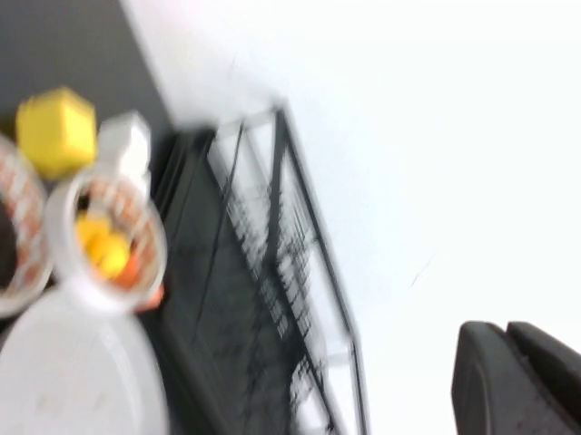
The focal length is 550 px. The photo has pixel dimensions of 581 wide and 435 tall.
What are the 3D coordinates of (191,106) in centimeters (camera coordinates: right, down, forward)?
(-11.6, -14.3, 66.5)

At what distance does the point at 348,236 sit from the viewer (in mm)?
753

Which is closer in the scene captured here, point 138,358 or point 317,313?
point 138,358

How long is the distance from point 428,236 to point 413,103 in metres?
0.191

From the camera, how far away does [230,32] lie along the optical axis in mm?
619

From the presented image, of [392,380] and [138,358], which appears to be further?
[392,380]

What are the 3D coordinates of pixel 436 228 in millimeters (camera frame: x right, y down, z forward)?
(202, 6, 744)

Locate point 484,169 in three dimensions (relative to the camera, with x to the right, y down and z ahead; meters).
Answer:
(0.251, -0.070, 0.701)

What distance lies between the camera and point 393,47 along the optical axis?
0.628 m

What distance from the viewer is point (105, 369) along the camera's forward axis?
0.399 m

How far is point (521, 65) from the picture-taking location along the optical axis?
2.084 ft

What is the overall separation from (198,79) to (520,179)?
1.392ft

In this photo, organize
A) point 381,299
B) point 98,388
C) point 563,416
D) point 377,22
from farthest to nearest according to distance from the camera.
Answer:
point 381,299, point 377,22, point 98,388, point 563,416

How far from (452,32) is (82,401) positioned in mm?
526

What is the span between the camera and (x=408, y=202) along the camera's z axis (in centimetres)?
72.4

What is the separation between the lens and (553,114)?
2.179ft

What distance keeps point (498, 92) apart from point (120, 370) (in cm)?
51.7

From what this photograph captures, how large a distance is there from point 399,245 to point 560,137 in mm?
239

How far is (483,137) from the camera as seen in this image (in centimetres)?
68.0

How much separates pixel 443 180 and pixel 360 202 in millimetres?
108

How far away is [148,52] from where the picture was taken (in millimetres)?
628

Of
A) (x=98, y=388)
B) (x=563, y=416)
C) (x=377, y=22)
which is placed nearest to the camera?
(x=563, y=416)

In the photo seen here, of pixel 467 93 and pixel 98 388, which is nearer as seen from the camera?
pixel 98 388
